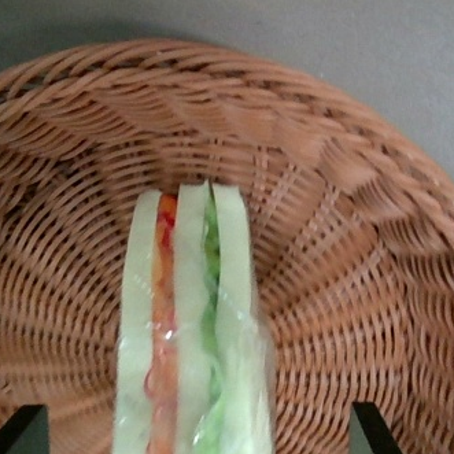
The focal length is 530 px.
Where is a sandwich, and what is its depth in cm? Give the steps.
Pixel: (192, 440)
Opposite edges: (118, 353), (269, 353)
Size in the image = 269 - 118 = 151 px
Physical size ≈ 5.2 cm
Depth = focal length · physical size / size in the image = 530 · 5.2 / 151 = 18.3 cm
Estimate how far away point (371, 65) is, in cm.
23.3
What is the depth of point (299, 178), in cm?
23.0
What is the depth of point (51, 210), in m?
0.24
